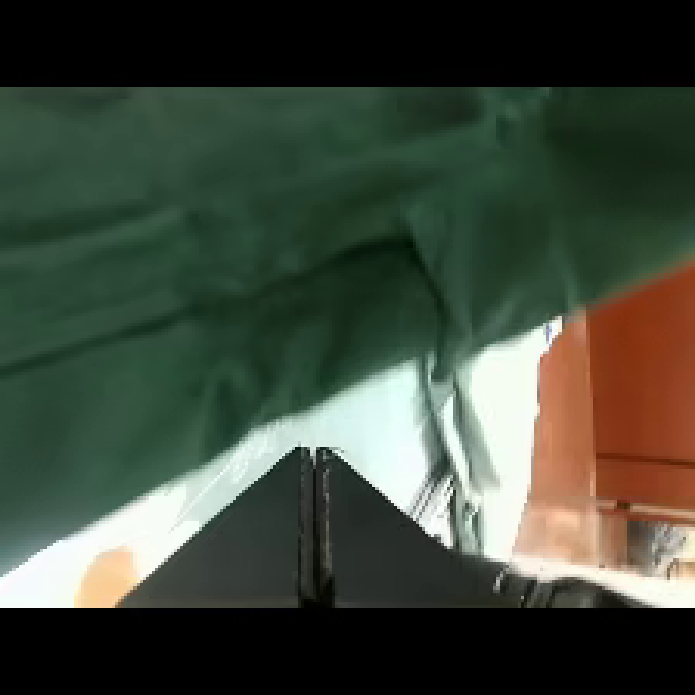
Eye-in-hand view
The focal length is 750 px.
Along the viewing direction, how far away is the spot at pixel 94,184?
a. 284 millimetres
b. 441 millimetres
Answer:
a
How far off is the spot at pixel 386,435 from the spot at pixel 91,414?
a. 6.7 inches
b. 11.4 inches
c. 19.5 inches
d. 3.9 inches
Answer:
b
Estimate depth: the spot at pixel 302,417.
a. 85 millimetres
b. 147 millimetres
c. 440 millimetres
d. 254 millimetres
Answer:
c
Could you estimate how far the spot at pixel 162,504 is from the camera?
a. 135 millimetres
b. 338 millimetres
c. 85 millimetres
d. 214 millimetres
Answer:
b
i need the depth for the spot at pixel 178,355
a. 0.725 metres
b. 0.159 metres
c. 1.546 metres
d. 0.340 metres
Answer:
d
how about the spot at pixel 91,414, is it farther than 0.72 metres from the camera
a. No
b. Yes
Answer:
a
